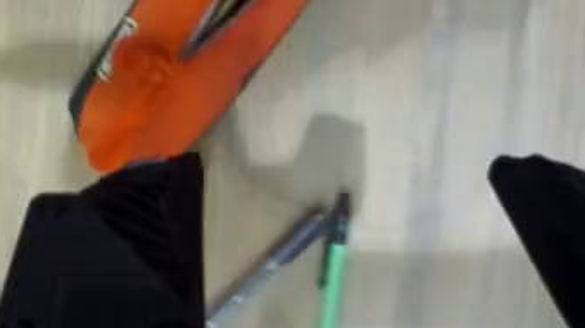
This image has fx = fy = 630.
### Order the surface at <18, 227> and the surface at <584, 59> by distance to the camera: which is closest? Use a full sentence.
Weighing the surface at <18, 227> against the surface at <584, 59> for camera distance, the nearer is the surface at <18, 227>.

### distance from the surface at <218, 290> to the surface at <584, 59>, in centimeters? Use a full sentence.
The estimated distance from the surface at <584, 59> to the surface at <218, 290> is 29.4 cm.

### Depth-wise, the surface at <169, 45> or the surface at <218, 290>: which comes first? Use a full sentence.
Depth-wise, of the surface at <169, 45> and the surface at <218, 290>, the nearer is the surface at <169, 45>.

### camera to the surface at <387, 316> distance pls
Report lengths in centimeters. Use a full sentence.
Seen from the camera, the surface at <387, 316> lies at a depth of 44.2 cm.

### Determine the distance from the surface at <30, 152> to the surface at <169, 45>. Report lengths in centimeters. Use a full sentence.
The vector from the surface at <30, 152> to the surface at <169, 45> has a length of 14.1 cm.

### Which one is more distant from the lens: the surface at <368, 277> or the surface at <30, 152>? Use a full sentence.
Looking at the surface at <368, 277> and the surface at <30, 152>, the one further back is the surface at <368, 277>.

